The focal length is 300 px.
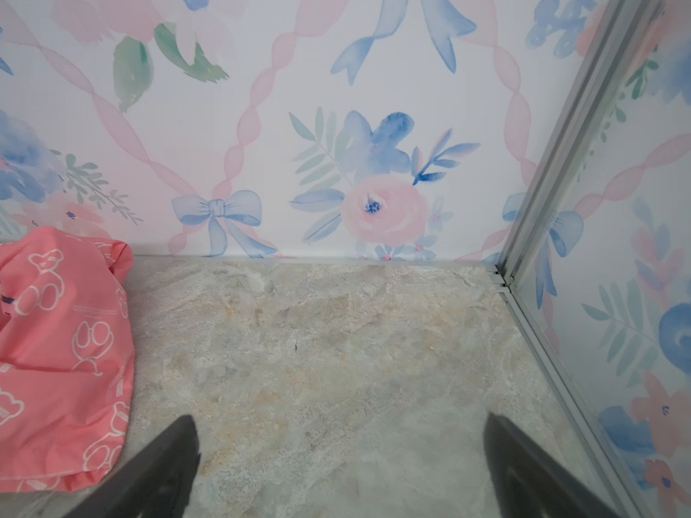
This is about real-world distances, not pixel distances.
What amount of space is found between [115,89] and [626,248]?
0.651m

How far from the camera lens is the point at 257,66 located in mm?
378

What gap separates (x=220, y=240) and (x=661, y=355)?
23.37 inches

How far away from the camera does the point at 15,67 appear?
369 mm

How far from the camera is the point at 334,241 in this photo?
530mm

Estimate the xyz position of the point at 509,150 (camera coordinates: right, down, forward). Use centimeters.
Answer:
(24.0, -14.8, 44.4)

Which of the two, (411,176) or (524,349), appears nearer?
(524,349)

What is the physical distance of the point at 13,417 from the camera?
9.61 inches

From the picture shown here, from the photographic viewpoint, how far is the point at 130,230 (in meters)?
0.507

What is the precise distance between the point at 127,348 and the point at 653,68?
0.647 meters

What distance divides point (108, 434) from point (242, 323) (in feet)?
0.556

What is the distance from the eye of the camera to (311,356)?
1.251 ft

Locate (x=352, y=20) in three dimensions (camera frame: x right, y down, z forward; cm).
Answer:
(0.7, -26.0, 35.3)

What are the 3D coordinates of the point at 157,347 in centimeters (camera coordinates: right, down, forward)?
(-23.9, 10.5, 38.1)

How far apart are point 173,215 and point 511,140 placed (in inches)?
20.88

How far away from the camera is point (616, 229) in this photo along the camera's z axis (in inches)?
14.34

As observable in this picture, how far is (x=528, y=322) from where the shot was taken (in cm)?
46.3

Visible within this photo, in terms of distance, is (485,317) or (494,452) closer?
(494,452)

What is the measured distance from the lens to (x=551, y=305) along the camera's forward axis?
46.7cm

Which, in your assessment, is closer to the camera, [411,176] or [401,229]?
[411,176]

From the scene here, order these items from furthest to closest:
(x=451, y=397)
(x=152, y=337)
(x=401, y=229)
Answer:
(x=401, y=229), (x=152, y=337), (x=451, y=397)

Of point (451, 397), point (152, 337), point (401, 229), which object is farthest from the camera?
point (401, 229)

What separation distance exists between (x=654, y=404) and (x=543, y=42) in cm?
39.8
